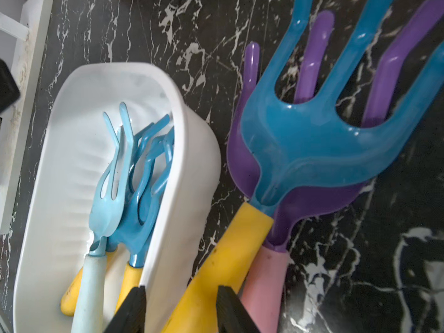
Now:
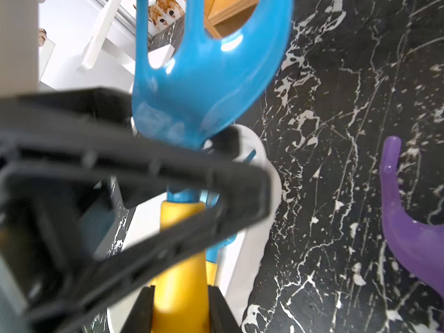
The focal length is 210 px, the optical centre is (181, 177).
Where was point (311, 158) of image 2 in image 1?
[201, 101]
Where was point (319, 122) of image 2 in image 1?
[205, 55]
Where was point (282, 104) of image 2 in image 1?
[168, 41]
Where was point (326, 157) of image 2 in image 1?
[215, 96]
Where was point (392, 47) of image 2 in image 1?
out of view
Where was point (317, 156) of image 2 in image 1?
[207, 97]
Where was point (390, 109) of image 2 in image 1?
[268, 24]
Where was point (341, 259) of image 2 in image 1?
hidden
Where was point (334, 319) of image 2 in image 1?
hidden
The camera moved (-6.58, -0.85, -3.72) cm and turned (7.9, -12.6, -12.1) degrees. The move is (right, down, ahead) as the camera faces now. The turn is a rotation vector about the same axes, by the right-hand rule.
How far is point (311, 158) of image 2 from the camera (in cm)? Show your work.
Same point in image 1: (201, 101)
Lens distortion: small, but non-square pixels can throw off triangulation
Depth ≈ 20.9 cm
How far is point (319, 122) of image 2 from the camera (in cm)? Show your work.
Same point in image 1: (205, 55)
Lens distortion: small, but non-square pixels can throw off triangulation
Depth ≈ 21.5 cm
